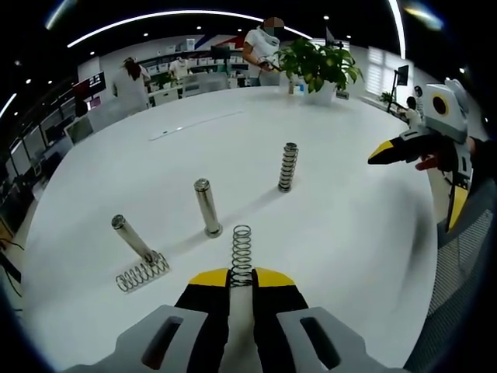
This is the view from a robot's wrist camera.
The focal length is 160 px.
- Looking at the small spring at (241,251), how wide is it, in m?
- 0.017 m
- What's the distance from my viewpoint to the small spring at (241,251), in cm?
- 13.7 cm
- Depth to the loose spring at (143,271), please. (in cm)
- 11.7 cm
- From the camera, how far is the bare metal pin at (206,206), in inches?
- 4.9 in
